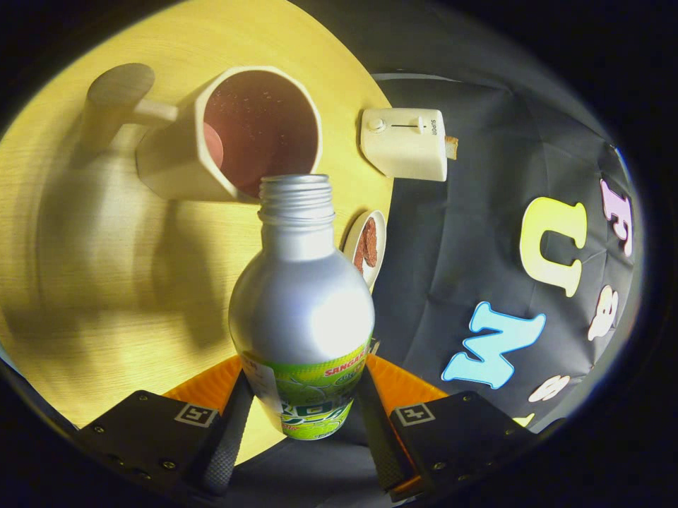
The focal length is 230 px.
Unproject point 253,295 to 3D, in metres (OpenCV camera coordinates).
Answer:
(-0.030, 0.017, 0.078)

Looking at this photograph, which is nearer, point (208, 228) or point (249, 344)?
point (249, 344)

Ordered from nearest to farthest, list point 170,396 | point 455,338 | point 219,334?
point 170,396
point 219,334
point 455,338

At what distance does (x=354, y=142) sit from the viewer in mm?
439

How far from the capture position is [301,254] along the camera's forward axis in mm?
81

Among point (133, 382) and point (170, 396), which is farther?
point (133, 382)

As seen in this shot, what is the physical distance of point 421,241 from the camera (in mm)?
705

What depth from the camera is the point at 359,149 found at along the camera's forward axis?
0.460 meters

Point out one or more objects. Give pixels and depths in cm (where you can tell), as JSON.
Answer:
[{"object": "silver metal bottle", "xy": [301, 304], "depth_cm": 7.6}, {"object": "small round coaster", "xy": [366, 243], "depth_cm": 50.0}, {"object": "black cloth wall", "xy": [484, 233], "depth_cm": 61.6}, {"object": "yellow wooden table", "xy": [81, 267]}, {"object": "cream mug", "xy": [229, 134]}]

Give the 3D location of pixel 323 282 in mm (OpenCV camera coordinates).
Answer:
(-5, 12, 81)

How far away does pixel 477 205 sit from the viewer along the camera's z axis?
628mm

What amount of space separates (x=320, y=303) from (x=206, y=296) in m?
0.192

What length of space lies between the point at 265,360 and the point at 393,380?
6.9cm

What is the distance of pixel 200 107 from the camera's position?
7.3 centimetres

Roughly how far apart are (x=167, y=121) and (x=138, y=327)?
0.656 feet

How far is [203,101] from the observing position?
72 mm

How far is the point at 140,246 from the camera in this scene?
0.472ft
